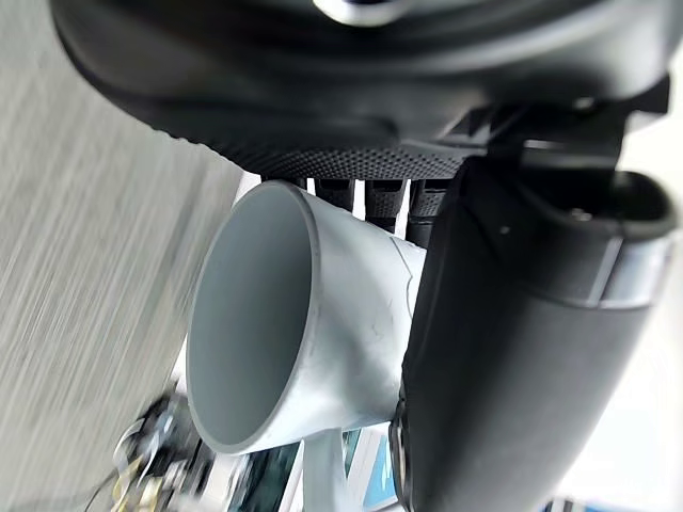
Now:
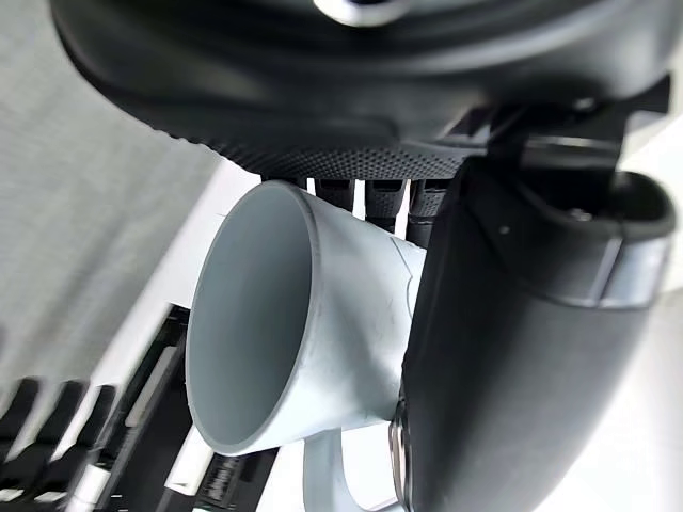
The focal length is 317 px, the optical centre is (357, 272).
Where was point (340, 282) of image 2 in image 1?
moved
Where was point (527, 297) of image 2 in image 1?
on the gripper
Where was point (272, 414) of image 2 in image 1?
on the gripper
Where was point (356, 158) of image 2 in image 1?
on the gripper
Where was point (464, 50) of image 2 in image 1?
on the gripper
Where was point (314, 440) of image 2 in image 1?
on the gripper
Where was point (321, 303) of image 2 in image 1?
moved
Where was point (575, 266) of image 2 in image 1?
on the gripper
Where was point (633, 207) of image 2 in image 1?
on the gripper
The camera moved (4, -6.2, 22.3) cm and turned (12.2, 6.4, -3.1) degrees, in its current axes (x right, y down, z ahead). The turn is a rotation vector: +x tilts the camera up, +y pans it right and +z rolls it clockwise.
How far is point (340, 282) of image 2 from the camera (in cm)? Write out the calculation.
Match in image 1: it moved, so can't triangulate
Depth ~ 7.7 cm
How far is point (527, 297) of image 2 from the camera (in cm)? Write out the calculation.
Match in image 1: it moves with the camera, so can't triangulate
Depth ~ 3.9 cm
